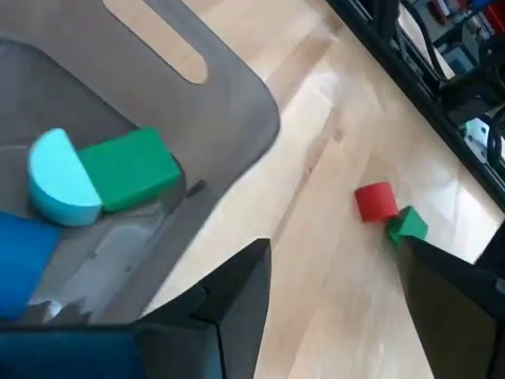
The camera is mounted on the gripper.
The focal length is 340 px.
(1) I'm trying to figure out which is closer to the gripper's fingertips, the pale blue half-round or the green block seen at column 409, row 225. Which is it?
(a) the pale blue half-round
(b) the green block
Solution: (a) the pale blue half-round
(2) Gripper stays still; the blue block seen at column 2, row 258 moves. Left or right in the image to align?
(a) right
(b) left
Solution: (a) right
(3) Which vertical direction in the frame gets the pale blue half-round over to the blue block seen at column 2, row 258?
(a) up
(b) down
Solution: (b) down
